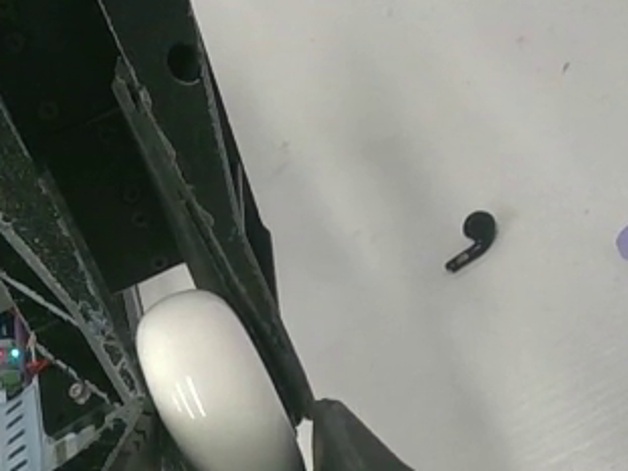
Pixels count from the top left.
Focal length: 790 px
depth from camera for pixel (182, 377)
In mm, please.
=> 134 millimeters
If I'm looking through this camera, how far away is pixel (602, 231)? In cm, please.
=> 36.3 centimeters
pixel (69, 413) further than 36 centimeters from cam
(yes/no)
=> Yes
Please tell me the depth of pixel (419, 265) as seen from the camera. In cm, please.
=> 39.9 centimeters
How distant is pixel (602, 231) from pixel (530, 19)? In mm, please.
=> 144 millimeters
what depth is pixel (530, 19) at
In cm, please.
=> 45.0 centimeters
